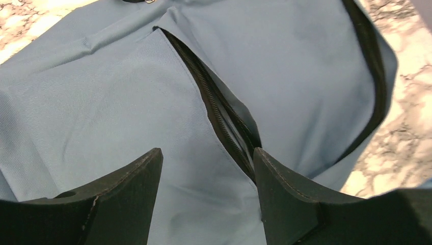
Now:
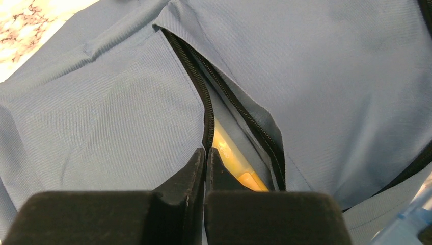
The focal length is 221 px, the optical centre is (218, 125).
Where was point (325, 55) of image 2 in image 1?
[290, 65]
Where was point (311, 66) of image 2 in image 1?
[279, 72]
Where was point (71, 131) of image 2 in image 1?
[74, 113]
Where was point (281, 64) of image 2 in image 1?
[256, 69]
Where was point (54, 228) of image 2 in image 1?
on the gripper
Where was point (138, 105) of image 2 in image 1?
[139, 92]
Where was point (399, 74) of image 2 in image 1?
[343, 83]
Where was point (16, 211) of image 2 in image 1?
[10, 188]
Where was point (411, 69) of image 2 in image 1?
[351, 80]
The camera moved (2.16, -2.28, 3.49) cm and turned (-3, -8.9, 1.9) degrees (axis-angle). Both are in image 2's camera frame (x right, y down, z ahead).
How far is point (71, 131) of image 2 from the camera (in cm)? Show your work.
In image 1: (74, 113)
Lens distortion: small
Without the rotation = (74, 113) rotated by (3, 8.9, -1.9) degrees = (118, 107)
Shift in x = 118 - 71 = 47 px
Pixels from centre = 118 - 218 = -100 px
Depth = (focal length * move right - pixels from centre * move ahead) / shift = (221 * 2.16 - (-100) * 3.49) / 47 = (477.36 - (-349)) / 47 = 826.36 / 47 = 17.6 cm
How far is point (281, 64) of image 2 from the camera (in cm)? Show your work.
In image 1: (256, 69)
Lens distortion: small
Without the rotation = (256, 69) rotated by (3, 8.9, -1.9) degrees = (291, 52)
Shift in y = 52 - 64 = -12 px
Pixels from centre = 52 - 125 = -73 px
Depth = (focal length * move down - pixels from centre * move ahead) / shift = (221 * (-2.28) - (-73) * 3.49) / (-12) = (-503.88 - (-254.77)) / (-12) = -249.11 / (-12) = 20.8 cm
